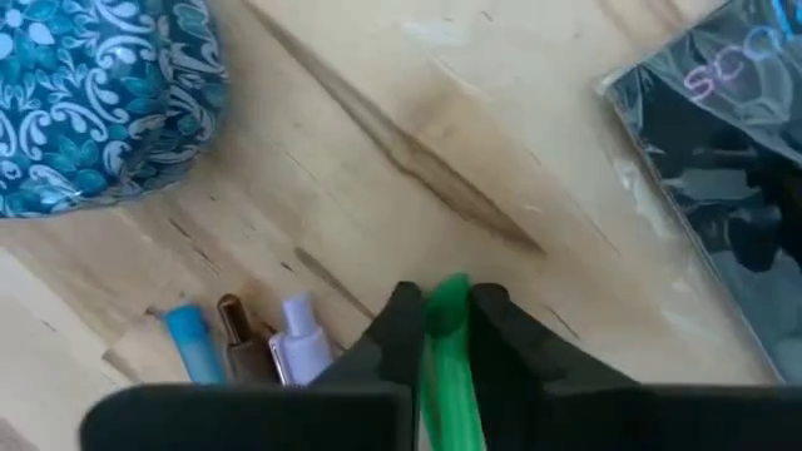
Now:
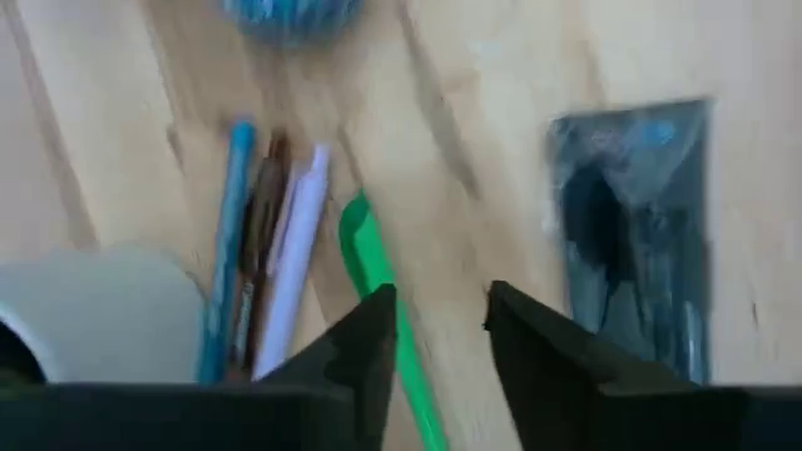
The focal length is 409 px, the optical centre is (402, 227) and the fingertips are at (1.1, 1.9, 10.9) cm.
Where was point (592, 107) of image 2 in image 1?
[660, 35]
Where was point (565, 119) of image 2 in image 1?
[629, 75]
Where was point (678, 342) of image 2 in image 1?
out of view
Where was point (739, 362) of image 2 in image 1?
out of view
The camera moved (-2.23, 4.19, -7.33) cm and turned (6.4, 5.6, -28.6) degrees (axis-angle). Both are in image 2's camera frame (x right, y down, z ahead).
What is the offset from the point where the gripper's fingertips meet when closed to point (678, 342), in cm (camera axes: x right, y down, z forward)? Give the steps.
Match in image 1: out of view, so can't triangulate
Depth by eye ≈ 16.3 cm
Right of the camera ≈ 11.2 cm
Down from the camera ≈ 4.7 cm
Offset = (right, down, depth) - fingertips = (11.2, 4.7, 16.3) - (1.1, 1.9, 10.9) = (10.1, 2.8, 5.4) cm
Would closing now pinch that exact spot? no
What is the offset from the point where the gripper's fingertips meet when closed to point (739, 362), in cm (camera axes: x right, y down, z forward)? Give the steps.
Match in image 1: out of view, so can't triangulate
Depth by eye ≈ 17.1 cm
Right of the camera ≈ 14.3 cm
Down from the camera ≈ 5.7 cm
Offset = (right, down, depth) - fingertips = (14.3, 5.7, 17.1) - (1.1, 1.9, 10.9) = (13.2, 3.8, 6.2) cm
Would closing now pinch that exact spot? no
